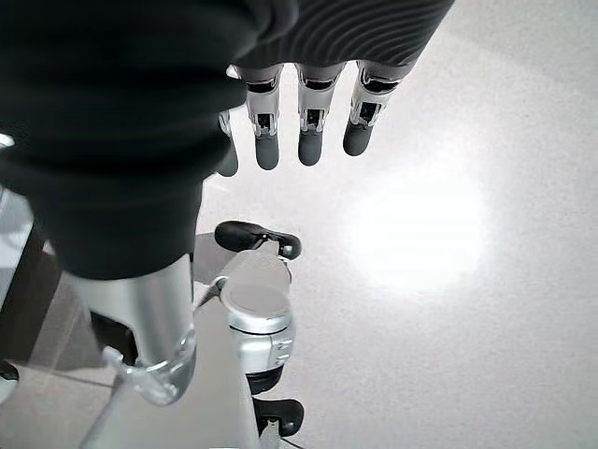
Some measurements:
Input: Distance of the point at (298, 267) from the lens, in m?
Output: 0.666 meters
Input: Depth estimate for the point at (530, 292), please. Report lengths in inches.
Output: 24.0 inches
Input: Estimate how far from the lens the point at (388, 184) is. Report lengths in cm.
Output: 63.4 centimeters
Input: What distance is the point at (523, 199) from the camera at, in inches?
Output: 23.9 inches
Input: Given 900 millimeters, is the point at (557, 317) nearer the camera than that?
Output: yes
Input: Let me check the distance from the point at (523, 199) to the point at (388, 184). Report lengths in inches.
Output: 10.9 inches
